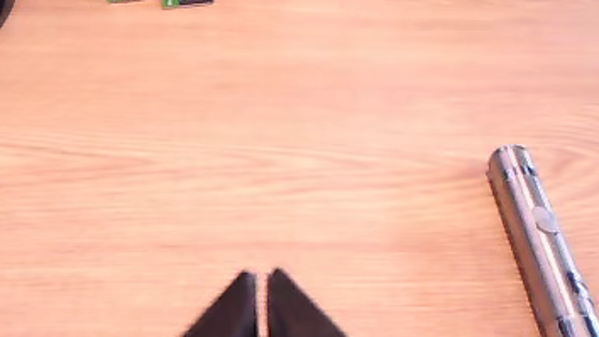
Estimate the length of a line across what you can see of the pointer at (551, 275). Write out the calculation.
Physical size: about 1.9 cm
Edges: (525, 285), (575, 266)
Size in pixels = sqrt((575 - 525)^2 + (285 - 266)^2) = 53 px
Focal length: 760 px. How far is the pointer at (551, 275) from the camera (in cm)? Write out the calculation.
Distance = focal length * physical size / size in pixels = 760 * 1.9 / 53 = 27.2 cm
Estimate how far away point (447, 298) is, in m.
0.275
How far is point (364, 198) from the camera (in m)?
0.319
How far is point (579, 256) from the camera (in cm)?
28.8
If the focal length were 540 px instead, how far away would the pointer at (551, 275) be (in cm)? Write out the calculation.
Distance = focal length * physical size / size in pixels = 540 * 1.9 / 53 = 19.4 cm
